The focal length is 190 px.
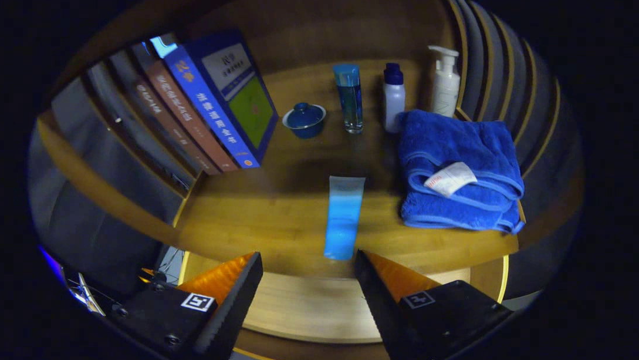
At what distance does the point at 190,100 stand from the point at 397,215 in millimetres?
336

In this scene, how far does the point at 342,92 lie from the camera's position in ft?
0.855

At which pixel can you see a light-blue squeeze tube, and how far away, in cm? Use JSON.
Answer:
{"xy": [343, 217], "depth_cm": 24.4}

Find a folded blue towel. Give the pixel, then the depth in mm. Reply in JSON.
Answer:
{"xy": [457, 170], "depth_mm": 162}

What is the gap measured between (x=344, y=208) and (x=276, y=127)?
266mm

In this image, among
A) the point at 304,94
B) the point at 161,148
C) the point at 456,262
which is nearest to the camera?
the point at 456,262

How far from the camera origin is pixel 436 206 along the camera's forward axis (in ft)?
0.565

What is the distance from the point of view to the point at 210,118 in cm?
23.5

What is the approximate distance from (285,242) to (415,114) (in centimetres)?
25.9

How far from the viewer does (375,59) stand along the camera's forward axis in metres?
0.271

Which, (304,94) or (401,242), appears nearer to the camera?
(401,242)

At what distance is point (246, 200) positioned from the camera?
0.954ft

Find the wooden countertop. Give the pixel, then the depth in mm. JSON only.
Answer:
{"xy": [257, 214], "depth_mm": 270}

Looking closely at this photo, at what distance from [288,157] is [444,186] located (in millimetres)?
255

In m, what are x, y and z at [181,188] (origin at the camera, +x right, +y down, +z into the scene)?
(-0.252, 0.017, 0.287)

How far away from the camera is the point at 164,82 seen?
0.161 meters

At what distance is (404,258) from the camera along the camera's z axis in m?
0.191

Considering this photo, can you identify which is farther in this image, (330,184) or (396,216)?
(330,184)

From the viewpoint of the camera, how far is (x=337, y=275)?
19.5cm

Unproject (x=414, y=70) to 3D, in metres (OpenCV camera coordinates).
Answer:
(0.183, -0.235, 0.273)
